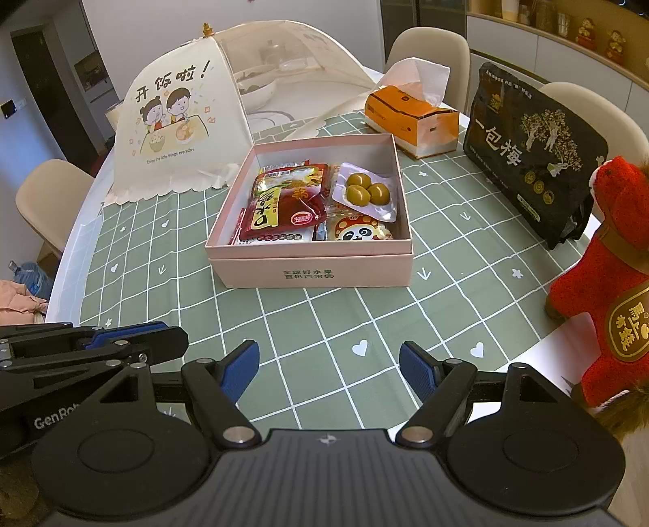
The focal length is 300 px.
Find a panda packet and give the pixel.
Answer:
[359,233]

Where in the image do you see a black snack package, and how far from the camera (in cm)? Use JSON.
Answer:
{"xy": [531, 158], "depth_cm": 28.7}

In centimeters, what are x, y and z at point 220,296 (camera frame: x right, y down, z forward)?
(-12.0, 2.5, 32.3)

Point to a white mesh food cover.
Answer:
(183, 122)

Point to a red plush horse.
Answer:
[613,284]

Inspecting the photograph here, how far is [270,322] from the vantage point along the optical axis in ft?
0.967

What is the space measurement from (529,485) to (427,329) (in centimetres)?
23.8

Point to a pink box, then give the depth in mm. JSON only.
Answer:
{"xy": [312, 274], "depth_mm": 291}

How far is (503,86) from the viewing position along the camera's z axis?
288 mm

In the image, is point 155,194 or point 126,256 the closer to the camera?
point 126,256

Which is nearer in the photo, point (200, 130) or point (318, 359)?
point (318, 359)

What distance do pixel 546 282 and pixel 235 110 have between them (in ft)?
1.634

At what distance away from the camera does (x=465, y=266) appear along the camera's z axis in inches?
11.81

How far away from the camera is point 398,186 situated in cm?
31.7

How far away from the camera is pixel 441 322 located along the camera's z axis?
0.876ft

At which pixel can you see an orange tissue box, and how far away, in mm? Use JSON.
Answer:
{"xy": [410, 116], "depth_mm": 389}

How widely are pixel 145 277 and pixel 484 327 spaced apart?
0.411 meters

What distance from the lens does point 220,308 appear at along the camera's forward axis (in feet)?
1.029

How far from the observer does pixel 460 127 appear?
0.469m

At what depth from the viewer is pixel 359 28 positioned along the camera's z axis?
152.2 cm

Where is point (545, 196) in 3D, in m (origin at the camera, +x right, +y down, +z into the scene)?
(0.253, -0.091, 0.277)

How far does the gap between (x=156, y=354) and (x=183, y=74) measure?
0.517 metres

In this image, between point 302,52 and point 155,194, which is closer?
point 155,194
